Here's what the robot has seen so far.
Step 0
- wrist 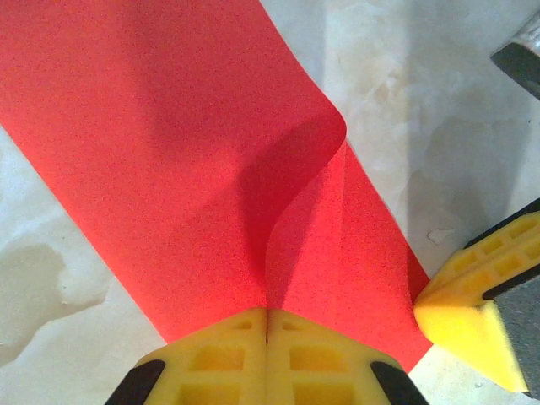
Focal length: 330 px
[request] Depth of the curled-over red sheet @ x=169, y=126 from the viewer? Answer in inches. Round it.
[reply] 4 inches
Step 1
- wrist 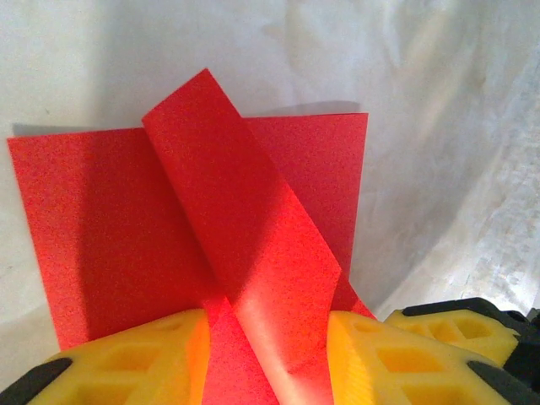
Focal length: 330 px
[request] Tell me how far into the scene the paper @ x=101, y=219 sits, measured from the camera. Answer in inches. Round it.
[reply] 3 inches
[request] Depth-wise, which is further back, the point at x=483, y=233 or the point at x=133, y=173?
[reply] The point at x=483, y=233
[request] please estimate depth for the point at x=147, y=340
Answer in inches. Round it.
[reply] 3 inches
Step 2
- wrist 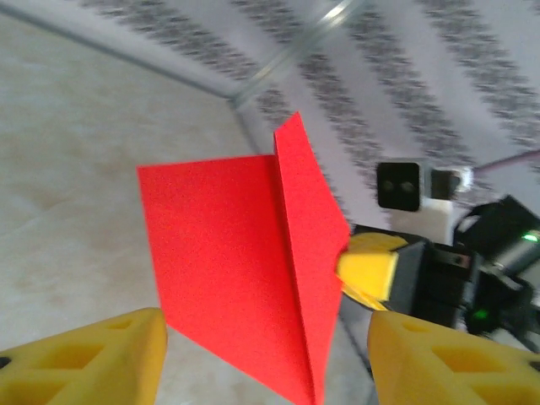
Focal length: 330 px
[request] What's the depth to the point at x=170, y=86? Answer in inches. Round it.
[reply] 24 inches
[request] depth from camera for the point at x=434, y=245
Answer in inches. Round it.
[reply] 10 inches
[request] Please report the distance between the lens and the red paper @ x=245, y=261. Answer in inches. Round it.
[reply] 8 inches
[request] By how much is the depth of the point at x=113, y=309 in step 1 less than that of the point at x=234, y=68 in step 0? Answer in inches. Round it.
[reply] 2 inches
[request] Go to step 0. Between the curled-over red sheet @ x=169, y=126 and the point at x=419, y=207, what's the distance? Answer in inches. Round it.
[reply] 4 inches
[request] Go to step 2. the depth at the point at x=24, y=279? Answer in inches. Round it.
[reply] 11 inches
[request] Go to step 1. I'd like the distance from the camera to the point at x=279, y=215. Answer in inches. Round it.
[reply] 3 inches
